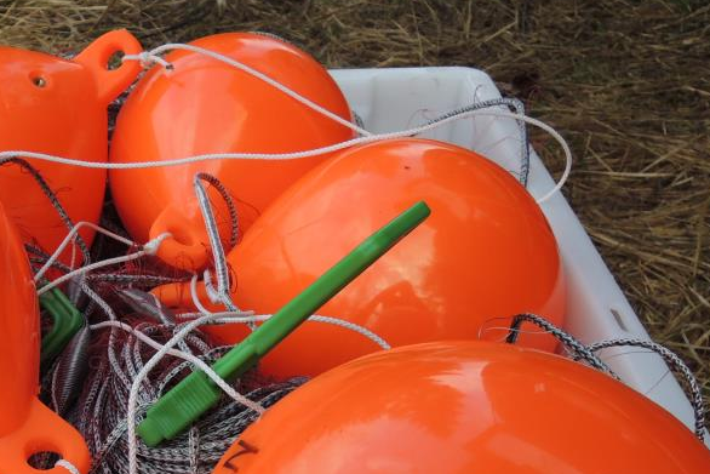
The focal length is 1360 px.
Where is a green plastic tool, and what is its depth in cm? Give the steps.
Location: (267, 333)
Endpoints: (141, 438), (429, 206)
Size in pixels = √((429 − 141)² + (438 − 206)²) = 370 px
Real size ≈ 17.5 cm
Depth = focal length × real size / size in pixels = 1360 × 17.5 / 370 = 64.3 cm
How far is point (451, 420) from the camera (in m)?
0.525
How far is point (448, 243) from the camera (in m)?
0.730
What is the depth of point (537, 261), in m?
0.760
